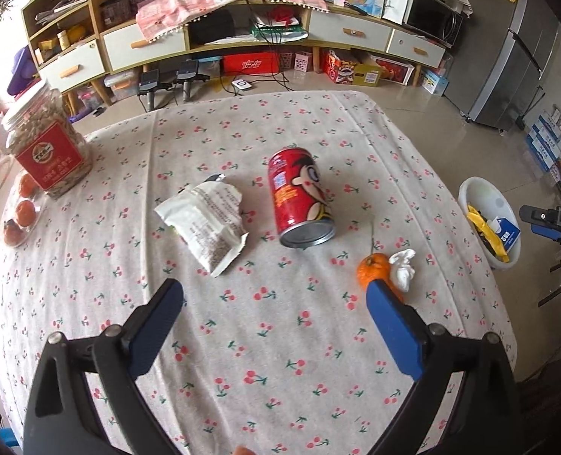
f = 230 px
From where the camera sits, does the spot at (366, 316) lie nearer than the spot at (270, 386)?
No.

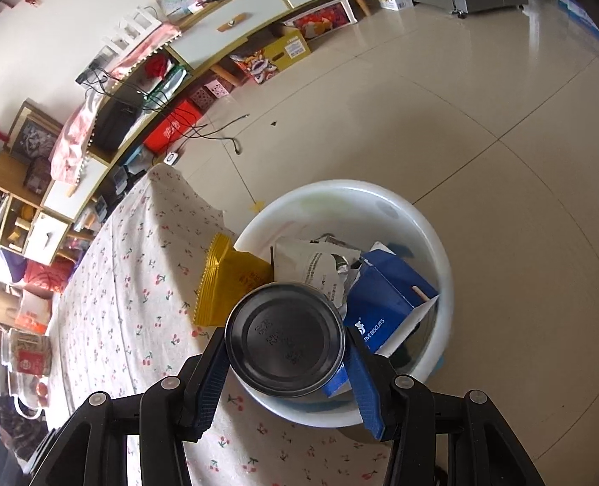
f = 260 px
From where the camera sits, does the spot at (310, 80) lie nearer than the spot at (411, 244)?
No.

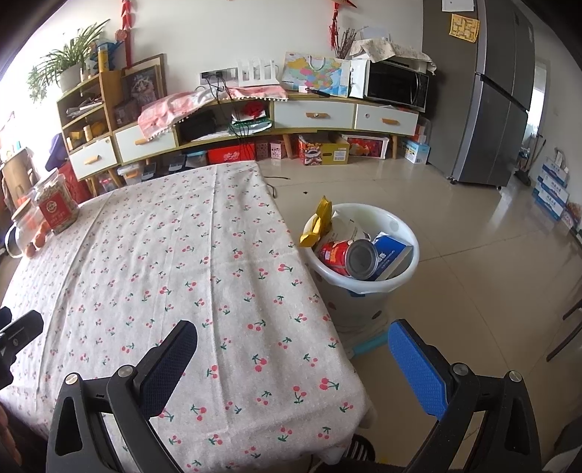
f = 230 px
From where the camera sits, does the spot at (118, 178) lie nearer than the spot at (402, 255)?
No.

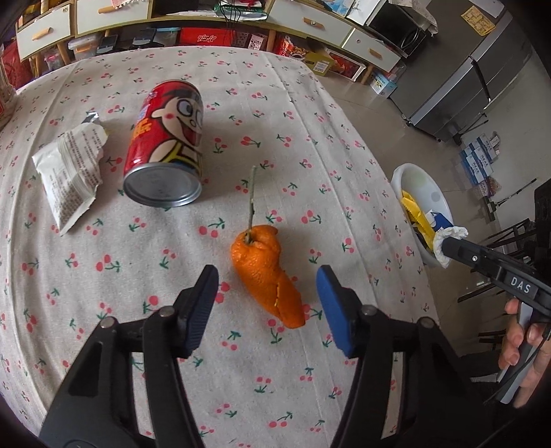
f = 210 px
From where the camera sits, does the spot at (362, 318) lie nearer than the spot at (288, 309)?
Yes.

